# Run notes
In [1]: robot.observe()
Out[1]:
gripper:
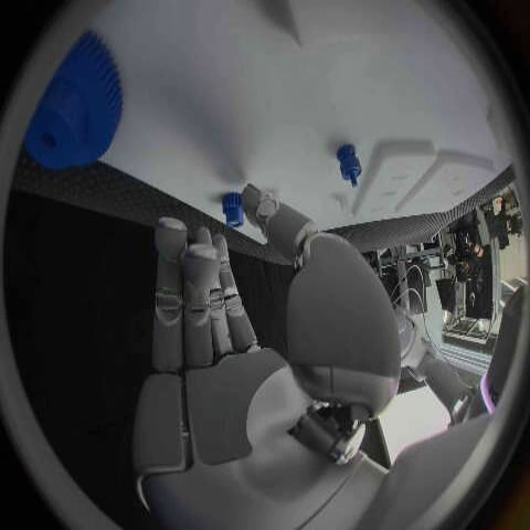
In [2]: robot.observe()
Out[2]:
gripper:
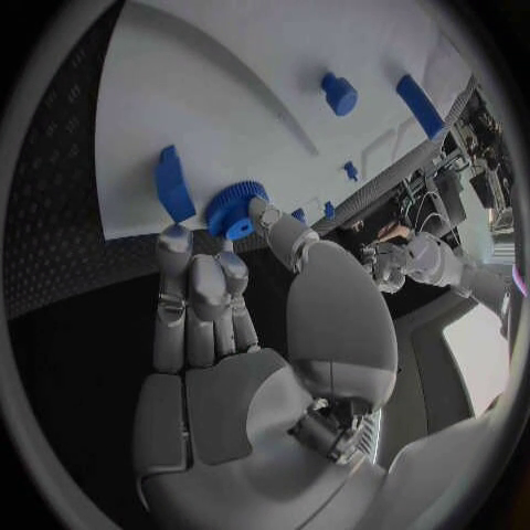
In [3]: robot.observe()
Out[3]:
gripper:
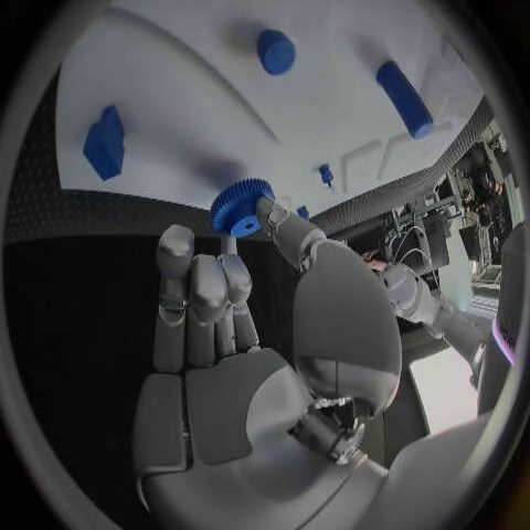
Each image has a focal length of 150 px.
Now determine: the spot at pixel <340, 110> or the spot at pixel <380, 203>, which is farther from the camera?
The spot at pixel <380, 203>.
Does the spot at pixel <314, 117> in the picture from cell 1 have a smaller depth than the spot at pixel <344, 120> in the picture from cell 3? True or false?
True.
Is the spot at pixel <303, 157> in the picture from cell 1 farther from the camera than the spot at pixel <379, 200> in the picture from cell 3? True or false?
False.
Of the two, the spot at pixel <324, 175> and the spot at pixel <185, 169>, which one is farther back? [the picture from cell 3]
The spot at pixel <324, 175>.
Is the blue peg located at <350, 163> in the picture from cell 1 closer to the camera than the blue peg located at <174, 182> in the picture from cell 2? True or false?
False.
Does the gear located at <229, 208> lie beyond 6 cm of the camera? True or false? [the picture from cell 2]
True.
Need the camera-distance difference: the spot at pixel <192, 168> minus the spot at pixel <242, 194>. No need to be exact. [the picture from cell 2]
-3 cm.
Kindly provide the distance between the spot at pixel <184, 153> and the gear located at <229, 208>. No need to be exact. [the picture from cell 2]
6 cm.
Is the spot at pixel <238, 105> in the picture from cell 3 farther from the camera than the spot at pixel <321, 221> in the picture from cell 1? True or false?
False.
